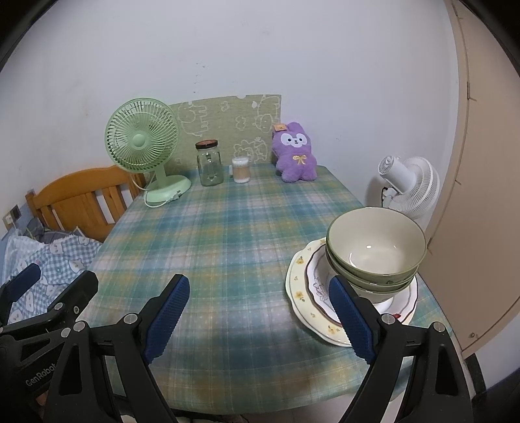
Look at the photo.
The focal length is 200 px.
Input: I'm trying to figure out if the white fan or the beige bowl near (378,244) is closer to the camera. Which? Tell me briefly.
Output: Should be the beige bowl.
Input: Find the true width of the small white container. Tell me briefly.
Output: Best guess: 2.5 inches.
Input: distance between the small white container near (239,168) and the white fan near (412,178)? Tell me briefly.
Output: Straight line: 26.0 inches.
